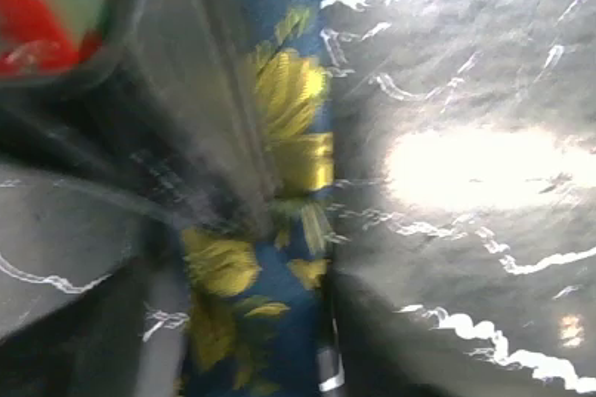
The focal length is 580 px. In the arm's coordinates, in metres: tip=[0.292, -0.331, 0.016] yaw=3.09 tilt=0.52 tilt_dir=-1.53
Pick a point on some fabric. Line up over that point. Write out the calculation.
Fabric: at (249, 368)
Going straight down, the gripper lands at: (238, 274)
Error right in the picture ~ 0.005 m
Error up in the picture ~ -0.006 m
Picture right, in the arm's axes = (cos(yaw), sin(yaw)) = (cos(3.09), sin(3.09)) = (-0.999, 0.052)
Picture up, in the arm's axes = (-sin(yaw), cos(yaw)) = (-0.052, -0.999)
Move = error right * picture right + error up * picture up = 0.005 * (-0.999, 0.052) + (-0.006) * (-0.052, -0.999) = (-0.005, 0.006) m
Goal = tip + move = (0.292, -0.331) + (-0.005, 0.006) = (0.287, -0.325) m
Distance to move = sqrt((-0.005)**2 + 0.006**2) = 0.008 m
Lined up already (within 0.02 m)? 0.008 < 0.02, so yes
